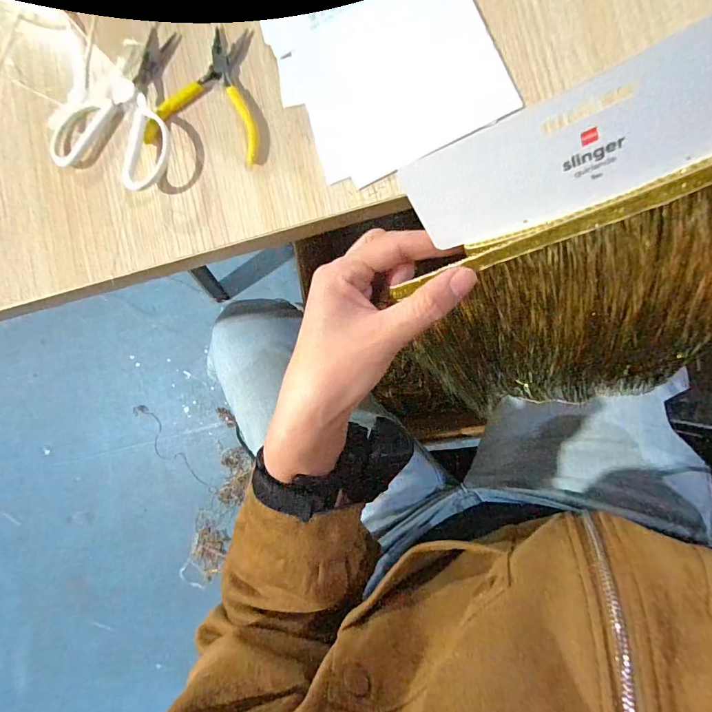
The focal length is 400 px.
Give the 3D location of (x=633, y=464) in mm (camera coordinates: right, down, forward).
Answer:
(284, 111, 408)

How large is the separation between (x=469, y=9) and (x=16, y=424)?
1.539m

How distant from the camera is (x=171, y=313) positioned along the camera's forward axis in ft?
3.686

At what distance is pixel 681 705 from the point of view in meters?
0.181

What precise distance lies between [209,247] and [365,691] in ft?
1.037

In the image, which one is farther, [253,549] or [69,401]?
[69,401]

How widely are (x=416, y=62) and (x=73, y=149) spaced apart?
0.298 meters

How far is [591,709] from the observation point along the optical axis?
0.179 m

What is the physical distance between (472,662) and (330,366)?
15.5cm

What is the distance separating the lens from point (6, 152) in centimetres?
36.0

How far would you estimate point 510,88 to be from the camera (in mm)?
289

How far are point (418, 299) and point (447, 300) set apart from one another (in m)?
0.016

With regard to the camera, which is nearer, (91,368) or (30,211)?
(30,211)

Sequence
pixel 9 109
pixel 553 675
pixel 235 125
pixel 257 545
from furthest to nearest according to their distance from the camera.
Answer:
1. pixel 9 109
2. pixel 235 125
3. pixel 257 545
4. pixel 553 675

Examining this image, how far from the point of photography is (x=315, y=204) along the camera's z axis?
0.311m

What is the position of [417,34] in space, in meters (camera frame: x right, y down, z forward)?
(0.047, -0.246, 0.305)

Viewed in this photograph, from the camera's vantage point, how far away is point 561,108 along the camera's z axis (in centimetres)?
16.3

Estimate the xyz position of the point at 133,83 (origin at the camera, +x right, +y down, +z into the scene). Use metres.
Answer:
(-0.189, -0.231, 0.338)

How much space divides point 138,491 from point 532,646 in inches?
48.53

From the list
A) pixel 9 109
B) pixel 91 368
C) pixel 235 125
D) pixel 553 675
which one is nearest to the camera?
pixel 553 675

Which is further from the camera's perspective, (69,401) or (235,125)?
(69,401)

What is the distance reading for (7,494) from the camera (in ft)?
3.947

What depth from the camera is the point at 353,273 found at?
228mm
